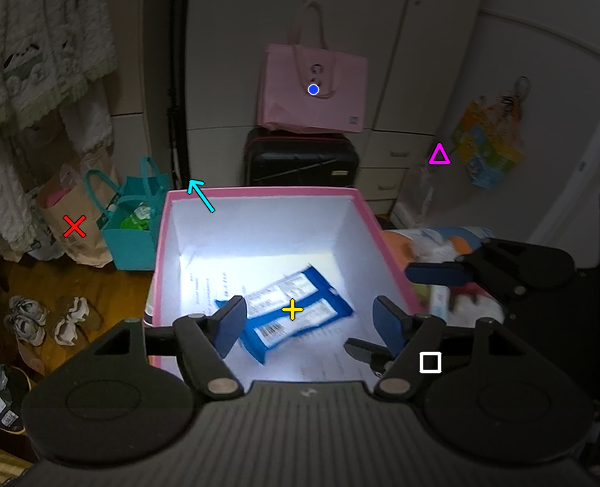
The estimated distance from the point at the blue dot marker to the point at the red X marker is 87 centimeters.
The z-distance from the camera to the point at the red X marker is 73 centimeters.
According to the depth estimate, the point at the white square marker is 7 centimeters from the camera.
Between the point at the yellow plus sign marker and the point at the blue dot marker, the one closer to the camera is the point at the yellow plus sign marker.
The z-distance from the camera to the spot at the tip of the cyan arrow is 105 centimeters.
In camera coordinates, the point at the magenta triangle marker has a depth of 119 centimeters.
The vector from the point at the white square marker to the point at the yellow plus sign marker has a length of 25 centimeters.
